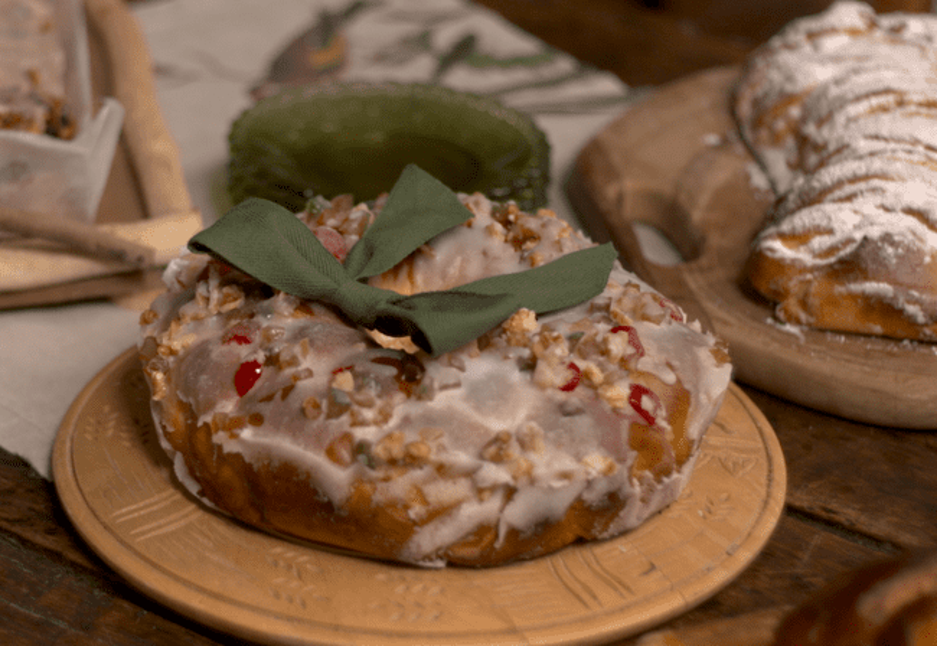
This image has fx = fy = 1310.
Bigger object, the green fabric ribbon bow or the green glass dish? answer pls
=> green glass dish
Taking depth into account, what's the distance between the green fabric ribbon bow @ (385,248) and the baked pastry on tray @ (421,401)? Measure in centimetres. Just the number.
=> 8.6
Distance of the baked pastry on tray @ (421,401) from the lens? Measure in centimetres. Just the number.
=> 49.7
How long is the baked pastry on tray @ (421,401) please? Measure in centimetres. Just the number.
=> 22.1
